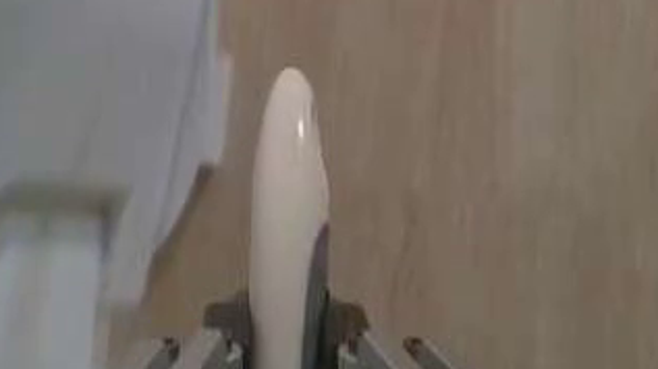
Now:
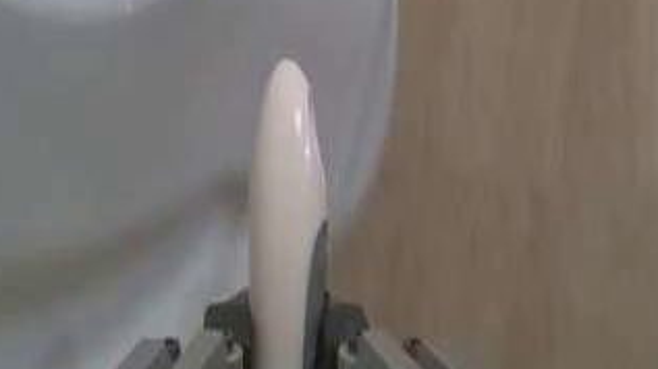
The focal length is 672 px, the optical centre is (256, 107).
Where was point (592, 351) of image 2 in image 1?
[459, 354]
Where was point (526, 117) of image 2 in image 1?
[397, 124]
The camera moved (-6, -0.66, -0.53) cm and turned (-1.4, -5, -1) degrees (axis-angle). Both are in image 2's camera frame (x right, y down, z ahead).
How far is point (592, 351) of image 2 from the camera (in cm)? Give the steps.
Match in image 1: (459, 354)
Lens distortion: small, but non-square pixels can throw off triangulation
Depth by eye ≈ 52.1 cm
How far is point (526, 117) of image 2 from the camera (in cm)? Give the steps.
Match in image 1: (397, 124)
Lens distortion: small
Corrected for the turn = (397, 124) rotated by (1.4, 5, 1) degrees = (459, 111)
Disparity in x = 459 - 526 = -67 px
Pixels from centre = 459 - 256 = 203 px
Depth = (focal length * move right - pixels from centre * move ahead) / disparity = (672 * (-6) - 203 * (-0.53)) / (-67) = (-4032 - (-107.59)) / (-67) = -3924.41 / (-67) = 58.6 cm
